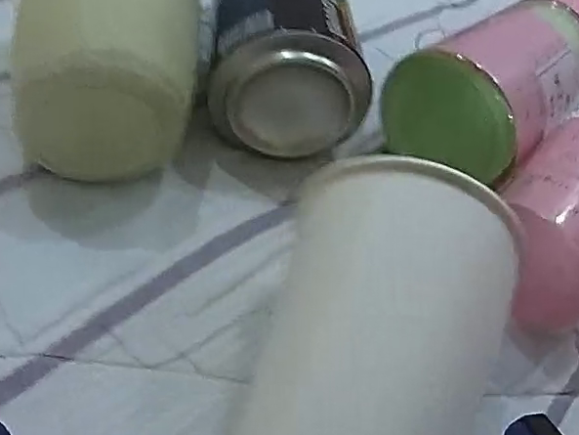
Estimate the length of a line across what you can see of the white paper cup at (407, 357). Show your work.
Physical size ≈ 5.6 cm
Endpoints: (272, 319), (486, 380)
Apparent size = √((486 - 272)² + (380 - 319)²) = 223 px
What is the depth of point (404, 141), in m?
0.25
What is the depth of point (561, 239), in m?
0.18
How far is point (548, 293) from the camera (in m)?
0.20
